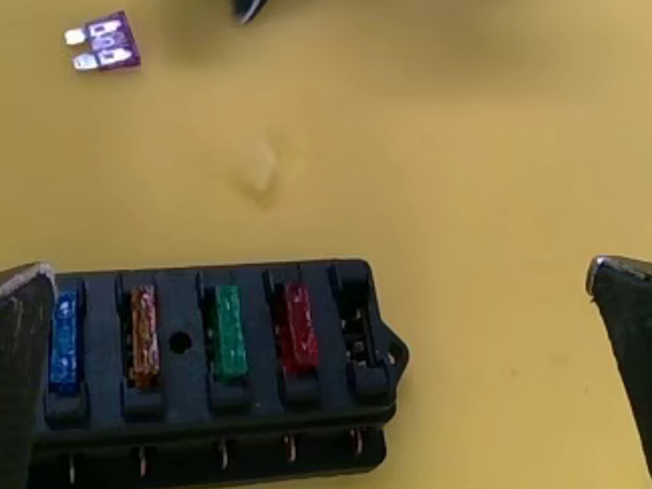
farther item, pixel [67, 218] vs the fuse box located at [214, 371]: Pixel [67, 218]
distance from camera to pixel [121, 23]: 22.4 centimetres
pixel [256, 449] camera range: 17.1 centimetres
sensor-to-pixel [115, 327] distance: 16.7 centimetres
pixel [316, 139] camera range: 22.0 centimetres
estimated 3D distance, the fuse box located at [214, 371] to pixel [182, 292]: 2.0 centimetres
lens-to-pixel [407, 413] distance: 19.1 centimetres
